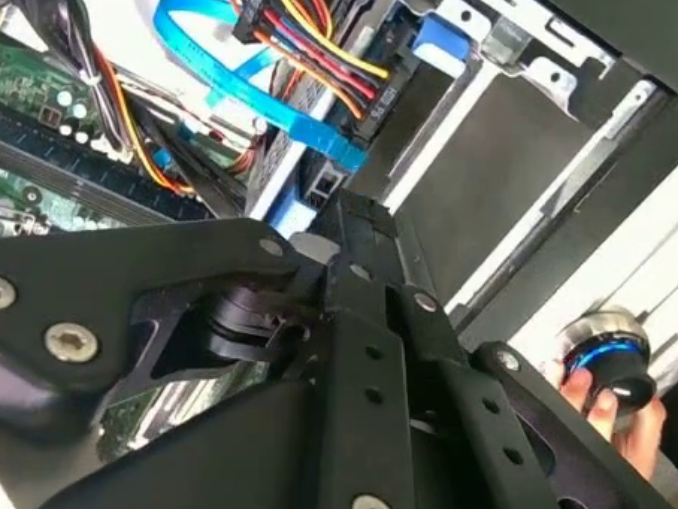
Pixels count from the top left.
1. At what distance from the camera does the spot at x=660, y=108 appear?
18.3 cm
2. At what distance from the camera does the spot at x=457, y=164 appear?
32.3 cm
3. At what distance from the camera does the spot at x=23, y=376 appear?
6.2 cm
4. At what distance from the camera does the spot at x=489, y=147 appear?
29.7 cm
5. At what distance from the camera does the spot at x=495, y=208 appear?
26.7 cm
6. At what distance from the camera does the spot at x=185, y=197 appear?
35.0 cm
